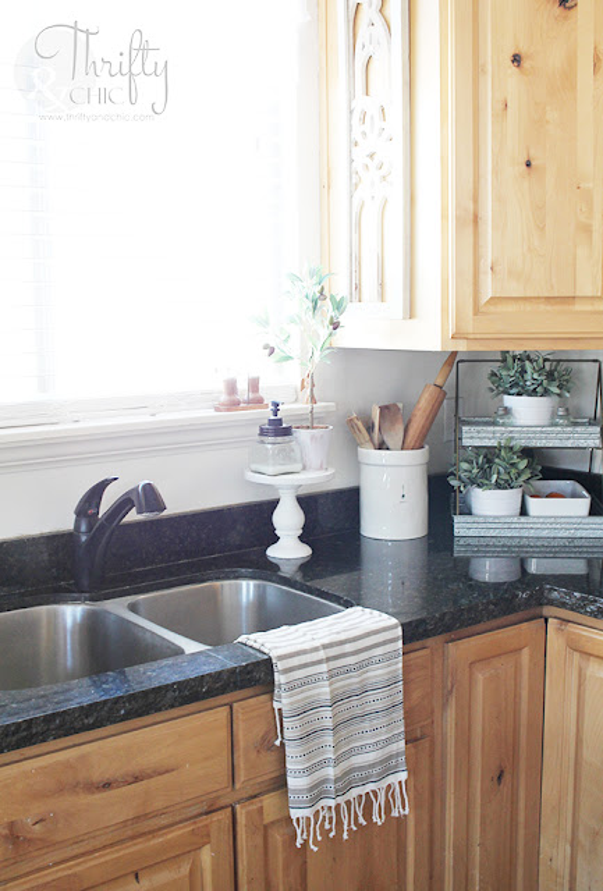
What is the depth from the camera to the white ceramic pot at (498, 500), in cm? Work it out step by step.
Edges: (467, 502), (522, 502)
Real span across the line of sight: about 12.4 cm
Apparent span = 522 - 467 = 55 px
Focal length: about 970 px
Depth = focal length * real span / apparent span = 970 * 12.4 / 55 = 218.7 cm
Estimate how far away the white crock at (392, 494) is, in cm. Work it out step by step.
Edges: (392, 450), (392, 541)
Real span across the line of sight: about 20.7 cm
Apparent span = 541 - 450 = 91 px
Depth = focal length * real span / apparent span = 970 * 20.7 / 91 = 220.6 cm
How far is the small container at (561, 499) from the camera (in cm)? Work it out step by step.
Edges: (523, 498), (591, 499)
Real span across the line of sight: about 15.1 cm
Apparent span = sqrt((591 - 523)^2 + (499 - 498)^2) = 68 px
Depth = focal length * real span / apparent span = 970 * 15.1 / 68 = 215.4 cm
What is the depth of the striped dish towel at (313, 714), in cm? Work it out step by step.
Edges: (317, 618), (377, 824)
Real span across the line of sight: about 33.9 cm
Apparent span = sqrt((377 - 317)^2 + (824 - 618)^2) = 215 px
Depth = focal length * real span / apparent span = 970 * 33.9 / 215 = 152.9 cm
